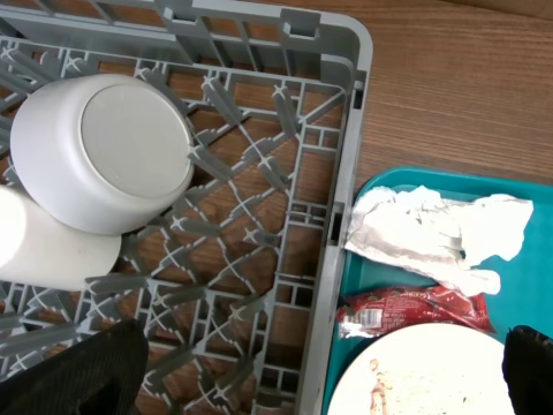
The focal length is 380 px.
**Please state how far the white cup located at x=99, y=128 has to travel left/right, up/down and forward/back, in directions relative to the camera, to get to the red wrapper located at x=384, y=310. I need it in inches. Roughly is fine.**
8 inches right / 5 inches down / 3 inches forward

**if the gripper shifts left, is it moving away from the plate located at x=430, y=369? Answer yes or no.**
Yes

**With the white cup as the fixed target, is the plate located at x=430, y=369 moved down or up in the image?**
Up

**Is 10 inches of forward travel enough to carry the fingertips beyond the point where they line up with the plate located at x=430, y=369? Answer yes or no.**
Yes

